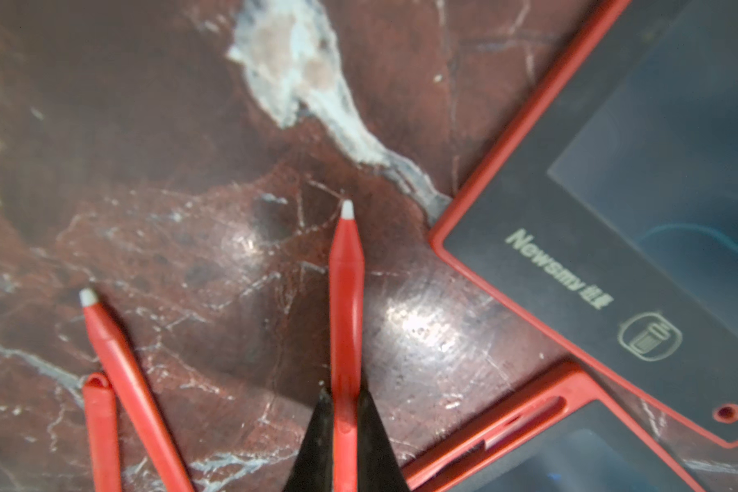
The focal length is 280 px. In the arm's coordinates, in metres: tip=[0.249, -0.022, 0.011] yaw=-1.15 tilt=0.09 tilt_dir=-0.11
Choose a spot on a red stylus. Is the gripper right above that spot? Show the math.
Red stylus: pixel (345, 260)
Spot straight below the gripper: (343, 400)
Gap right in the image ~ 0.000 m
Gap up in the image ~ 0.052 m
Image right, in the arm's axes = (cos(yaw), sin(yaw)) = (cos(-1.15), sin(-1.15)) = (0.408, -0.913)
Image up, in the arm's axes = (-sin(yaw), cos(yaw)) = (0.913, 0.408)
Move = gap right * image right + gap up * image up = 0.000 * (0.408, -0.913) + 0.052 * (0.913, 0.408) = (0.047, 0.021) m
Goal = tip + move = (0.249, -0.022) + (0.047, 0.021) = (0.296, -0.001) m
Length of the move = sqrt(0.047**2 + 0.021**2) = 0.051 m
Lined up (within 0.02 m)? 0.051 >= 0.02, so no
